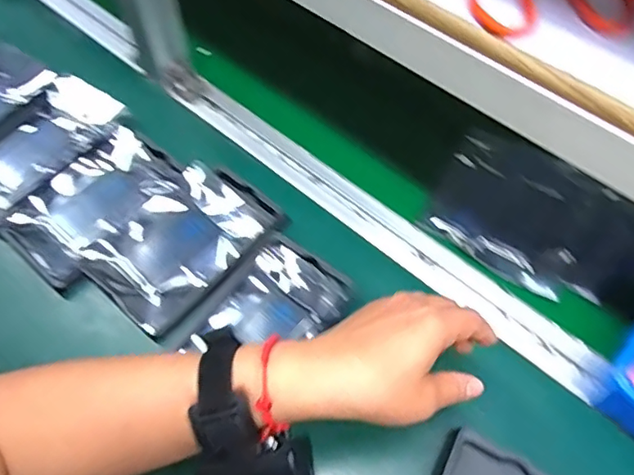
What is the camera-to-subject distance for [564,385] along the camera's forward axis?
447 mm

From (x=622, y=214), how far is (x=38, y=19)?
70.4cm

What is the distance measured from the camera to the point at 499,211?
538 millimetres

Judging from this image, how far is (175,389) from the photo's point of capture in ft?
1.039

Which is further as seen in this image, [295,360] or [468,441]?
[468,441]

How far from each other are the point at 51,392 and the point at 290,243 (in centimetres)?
22.9

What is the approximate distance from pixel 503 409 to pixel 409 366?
0.584 ft

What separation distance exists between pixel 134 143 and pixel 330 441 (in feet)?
1.105

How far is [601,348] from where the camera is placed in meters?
0.461

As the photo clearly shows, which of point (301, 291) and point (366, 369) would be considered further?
point (301, 291)

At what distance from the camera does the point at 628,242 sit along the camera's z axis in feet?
1.660

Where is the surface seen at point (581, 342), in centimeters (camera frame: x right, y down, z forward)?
(22.6, 8.9, 46.3)

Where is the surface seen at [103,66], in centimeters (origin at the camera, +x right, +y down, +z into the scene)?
(-26.7, -21.4, 68.5)

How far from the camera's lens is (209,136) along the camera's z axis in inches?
28.29

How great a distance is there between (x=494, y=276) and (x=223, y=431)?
29.1 centimetres

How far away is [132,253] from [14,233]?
0.110 meters

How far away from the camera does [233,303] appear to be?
46.8 cm

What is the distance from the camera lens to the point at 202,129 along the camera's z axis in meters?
0.714

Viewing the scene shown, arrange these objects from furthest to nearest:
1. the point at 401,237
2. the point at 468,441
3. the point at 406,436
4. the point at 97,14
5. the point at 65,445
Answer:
the point at 97,14 → the point at 401,237 → the point at 406,436 → the point at 468,441 → the point at 65,445

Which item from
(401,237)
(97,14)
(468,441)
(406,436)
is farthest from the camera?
(97,14)

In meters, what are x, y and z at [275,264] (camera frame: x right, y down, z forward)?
(-0.037, 0.024, 0.484)

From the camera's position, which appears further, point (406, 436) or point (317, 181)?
point (317, 181)

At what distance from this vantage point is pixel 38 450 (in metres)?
0.308
